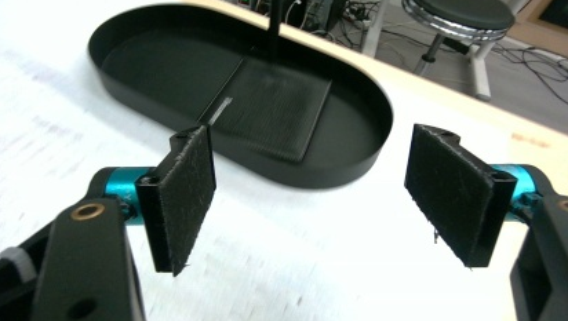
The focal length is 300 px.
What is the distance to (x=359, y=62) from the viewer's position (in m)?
0.394

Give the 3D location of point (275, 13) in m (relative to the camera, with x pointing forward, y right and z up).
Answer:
(0.291, -0.009, 0.144)

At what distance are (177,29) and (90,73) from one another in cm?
10.9

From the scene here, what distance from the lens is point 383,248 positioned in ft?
0.704

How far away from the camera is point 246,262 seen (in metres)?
0.195

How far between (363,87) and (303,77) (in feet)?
0.197

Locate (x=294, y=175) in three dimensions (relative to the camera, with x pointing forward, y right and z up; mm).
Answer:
(223, 8, -11)

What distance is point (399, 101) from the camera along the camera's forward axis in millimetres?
331

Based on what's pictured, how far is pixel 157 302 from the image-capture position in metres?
0.174

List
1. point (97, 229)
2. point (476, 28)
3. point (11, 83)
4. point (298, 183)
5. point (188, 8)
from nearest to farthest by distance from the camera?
point (97, 229), point (298, 183), point (11, 83), point (188, 8), point (476, 28)

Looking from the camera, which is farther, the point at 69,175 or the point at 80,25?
the point at 80,25

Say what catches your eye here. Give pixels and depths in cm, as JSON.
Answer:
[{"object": "black oval tray", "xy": [326, 177], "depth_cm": 22.5}]

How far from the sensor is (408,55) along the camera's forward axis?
1583mm

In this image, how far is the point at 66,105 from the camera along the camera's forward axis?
10.20 inches

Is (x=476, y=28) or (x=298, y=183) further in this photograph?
(x=476, y=28)

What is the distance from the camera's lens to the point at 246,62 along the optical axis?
30.5 cm

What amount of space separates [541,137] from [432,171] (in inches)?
13.22

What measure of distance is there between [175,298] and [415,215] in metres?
0.183
